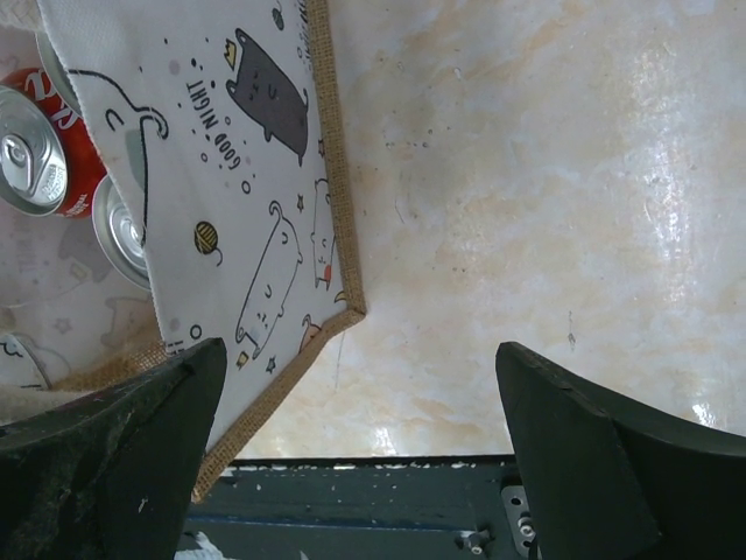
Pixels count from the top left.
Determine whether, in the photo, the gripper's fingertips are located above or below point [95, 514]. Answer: The gripper's fingertips appear above point [95, 514] in the photo.
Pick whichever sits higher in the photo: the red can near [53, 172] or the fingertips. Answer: The red can near [53, 172] is higher in the photo.
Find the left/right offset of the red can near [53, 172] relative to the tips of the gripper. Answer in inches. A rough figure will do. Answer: 5 inches left to line up with the red can near [53, 172].
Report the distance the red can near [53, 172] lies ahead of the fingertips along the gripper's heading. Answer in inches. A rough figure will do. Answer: Roughly 3 inches.
